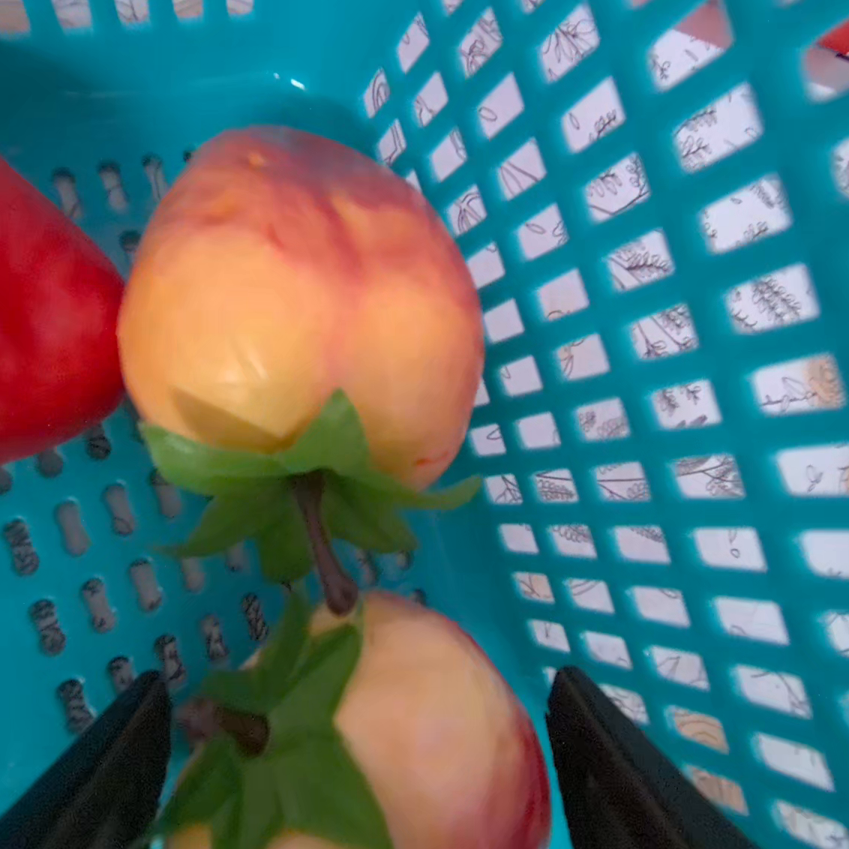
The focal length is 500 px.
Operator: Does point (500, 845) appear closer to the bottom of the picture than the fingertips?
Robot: yes
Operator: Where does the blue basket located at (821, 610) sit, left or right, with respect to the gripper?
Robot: right
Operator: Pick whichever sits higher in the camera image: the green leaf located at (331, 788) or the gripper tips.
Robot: the gripper tips
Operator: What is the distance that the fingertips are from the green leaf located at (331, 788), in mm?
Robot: approx. 35 millimetres
